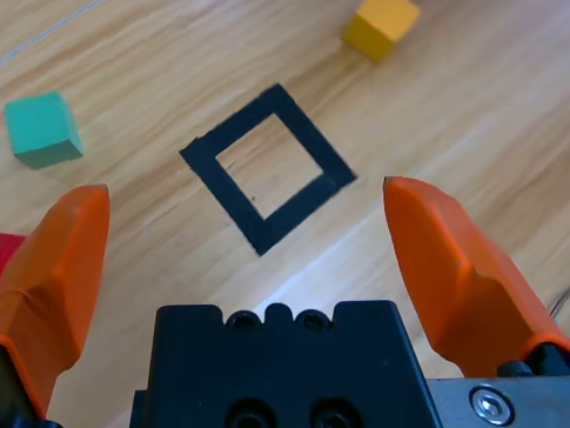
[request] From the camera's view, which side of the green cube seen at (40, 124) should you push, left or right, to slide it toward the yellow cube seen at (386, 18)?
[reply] left
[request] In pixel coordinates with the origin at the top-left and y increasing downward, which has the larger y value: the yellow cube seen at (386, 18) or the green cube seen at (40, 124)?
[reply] the green cube
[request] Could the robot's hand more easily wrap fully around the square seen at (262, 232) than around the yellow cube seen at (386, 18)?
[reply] no
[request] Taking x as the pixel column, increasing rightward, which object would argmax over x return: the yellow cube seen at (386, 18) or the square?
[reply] the yellow cube
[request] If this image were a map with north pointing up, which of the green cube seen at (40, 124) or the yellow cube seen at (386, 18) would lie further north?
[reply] the yellow cube
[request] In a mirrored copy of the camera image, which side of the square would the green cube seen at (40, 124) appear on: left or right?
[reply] right
